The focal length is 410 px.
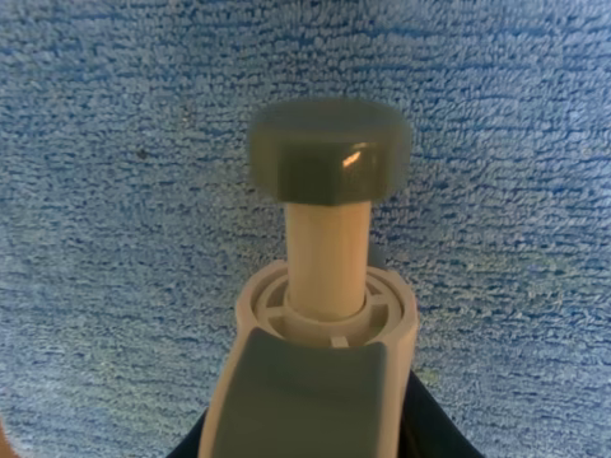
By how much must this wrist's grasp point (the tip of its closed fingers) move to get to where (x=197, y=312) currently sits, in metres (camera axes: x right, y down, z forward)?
(-0.039, -0.007, 0.049)

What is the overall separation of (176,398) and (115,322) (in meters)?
0.039

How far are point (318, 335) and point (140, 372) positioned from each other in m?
0.109

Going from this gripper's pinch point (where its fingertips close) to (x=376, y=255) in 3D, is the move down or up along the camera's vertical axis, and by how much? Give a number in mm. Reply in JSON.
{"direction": "up", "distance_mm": 28}

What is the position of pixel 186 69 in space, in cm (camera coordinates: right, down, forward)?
(-3.3, -4.4, 11.5)

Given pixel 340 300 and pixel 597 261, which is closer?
pixel 340 300

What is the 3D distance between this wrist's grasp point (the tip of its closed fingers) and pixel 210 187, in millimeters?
65

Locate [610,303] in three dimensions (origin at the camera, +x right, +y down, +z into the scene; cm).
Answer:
(8.7, 2.1, 11.5)

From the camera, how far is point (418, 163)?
11.1cm

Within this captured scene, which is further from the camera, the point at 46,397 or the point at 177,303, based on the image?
the point at 46,397

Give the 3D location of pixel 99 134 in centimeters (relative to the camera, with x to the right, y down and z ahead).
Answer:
(-6.3, -2.9, 12.8)

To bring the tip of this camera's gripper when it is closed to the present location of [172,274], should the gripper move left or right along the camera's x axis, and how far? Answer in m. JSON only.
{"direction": "left", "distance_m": 0.047}

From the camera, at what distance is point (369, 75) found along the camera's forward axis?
106 mm

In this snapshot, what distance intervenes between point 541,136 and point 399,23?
4.5cm

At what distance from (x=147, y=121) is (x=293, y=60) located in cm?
4.8

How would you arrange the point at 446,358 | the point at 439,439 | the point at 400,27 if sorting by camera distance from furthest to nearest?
the point at 446,358
the point at 400,27
the point at 439,439

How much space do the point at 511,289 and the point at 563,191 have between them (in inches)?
1.23

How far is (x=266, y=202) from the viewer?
0.124 meters

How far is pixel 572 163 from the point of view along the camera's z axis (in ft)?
0.340

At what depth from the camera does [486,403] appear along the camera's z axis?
0.447 feet

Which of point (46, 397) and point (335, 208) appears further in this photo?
point (46, 397)

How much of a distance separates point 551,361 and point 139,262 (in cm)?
13.8

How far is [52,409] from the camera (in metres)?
0.184

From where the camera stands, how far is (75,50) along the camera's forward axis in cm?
11.9

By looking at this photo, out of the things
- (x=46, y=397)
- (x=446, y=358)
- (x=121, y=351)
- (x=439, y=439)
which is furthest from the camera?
(x=46, y=397)

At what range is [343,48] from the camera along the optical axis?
105 millimetres

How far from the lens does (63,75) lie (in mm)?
123
